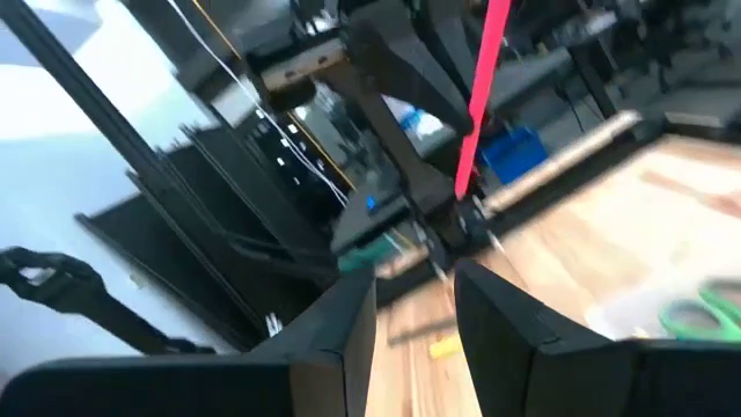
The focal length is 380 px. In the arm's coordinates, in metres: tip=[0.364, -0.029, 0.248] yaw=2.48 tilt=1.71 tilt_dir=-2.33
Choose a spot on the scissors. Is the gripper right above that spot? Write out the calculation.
Scissors: at (719, 308)
Spot straight below the gripper: below the picture
Offset right in the picture ≈ 0.158 m
Offset up in the picture ≈ 0.172 m
Picture right, in the arm's axes = (cos(yaw), sin(yaw)) = (cos(2.48), sin(2.48)) = (-0.789, 0.614)
Picture up, in the arm's axes = (-sin(yaw), cos(yaw)) = (-0.614, -0.789)
Move = offset right · picture right + offset up · picture up = 0.158 · (-0.789, 0.614) + 0.172 · (-0.614, -0.789) = (-0.230, -0.039) m
New position = tip + move = (0.364, -0.029) + (-0.230, -0.039) = (0.134, -0.068) m
Length of the move = √((-0.230)² + (-0.039)²) = 0.233 m
Lined up (within 0.02 m)? 0.233 ≥ 0.02, so no
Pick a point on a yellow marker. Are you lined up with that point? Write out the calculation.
Yellow marker: at (448, 346)
Spot straight below the gripper: below the picture
Offset right in the picture ≈ -0.068 m
Offset up in the picture ≈ 0.336 m
Picture right, in the arm's axes = (cos(yaw), sin(yaw)) = (cos(2.48), sin(2.48)) = (-0.789, 0.614)
Picture up, in the arm's axes = (-sin(yaw), cos(yaw)) = (-0.614, -0.789)
Move = offset right · picture right + offset up · picture up = -0.068 · (-0.789, 0.614) + 0.336 · (-0.614, -0.789) = (-0.153, -0.307) m
New position = tip + move = (0.364, -0.029) + (-0.153, -0.307) = (0.211, -0.336) m
Length of the move = √((-0.153)² + (-0.307)²) = 0.343 m
Lined up (within 0.02 m)? 0.343 ≥ 0.02, so no
